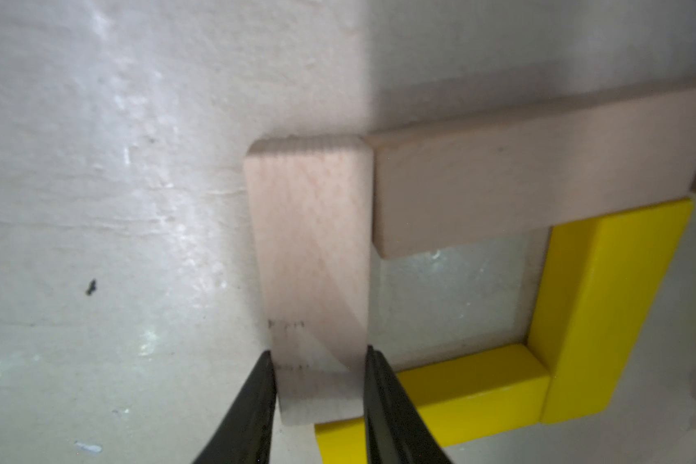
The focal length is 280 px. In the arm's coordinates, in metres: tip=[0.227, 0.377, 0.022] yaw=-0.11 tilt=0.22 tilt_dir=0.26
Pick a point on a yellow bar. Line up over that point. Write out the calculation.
Yellow bar: at (610, 254)
Going straight down, the gripper lands at: (323, 373)
Error right in the image ≈ 0.084 m
Error up in the image ≈ 0.042 m
Image right, in the arm's axes = (cos(yaw), sin(yaw)) = (cos(-0.11), sin(-0.11)) = (0.994, -0.110)
Image up, in the arm's axes = (-sin(yaw), cos(yaw)) = (0.110, 0.994)
Move = error right × image right + error up × image up = 0.084 × (0.994, -0.110) + 0.042 × (0.110, 0.994) = (0.088, 0.033) m
Target = tip + move = (0.227, 0.377) + (0.088, 0.033) = (0.315, 0.410) m
Length of the move = √(0.088² + 0.033²) = 0.094 m
Lined up to begin with (within 0.02 m)? 0.094 ≥ 0.02, so no
